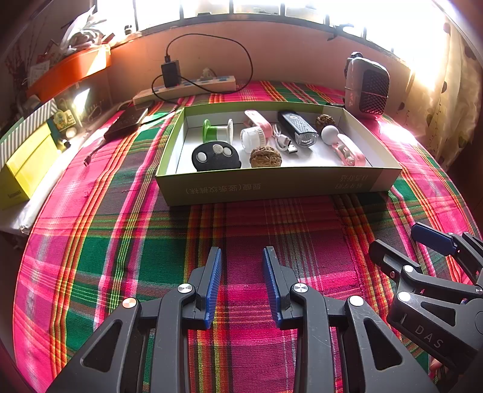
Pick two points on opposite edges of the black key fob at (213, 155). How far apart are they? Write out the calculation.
True size ≈ 4.6 cm
Endpoints: (191, 157), (238, 154)
Size in pixels = sqrt((238 - 191)^2 + (157 - 154)^2) = 47 px
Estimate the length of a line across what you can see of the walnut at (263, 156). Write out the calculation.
True size ≈ 2.9 cm
Endpoints: (249, 157), (280, 156)
Size in pixels = sqrt((280 - 249)^2 + (157 - 156)^2) = 31 px
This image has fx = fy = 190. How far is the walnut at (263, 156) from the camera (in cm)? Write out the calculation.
Distance = focal length * true size / size in pixels = 190 * 2.9 / 31 = 17.8 cm
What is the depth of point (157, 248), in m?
0.133
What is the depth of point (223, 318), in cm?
10.1
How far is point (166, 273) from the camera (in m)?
0.120
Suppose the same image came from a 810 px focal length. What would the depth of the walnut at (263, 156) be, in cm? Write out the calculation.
Distance = focal length * true size / size in pixels = 810 * 2.9 / 31 = 75.8 cm
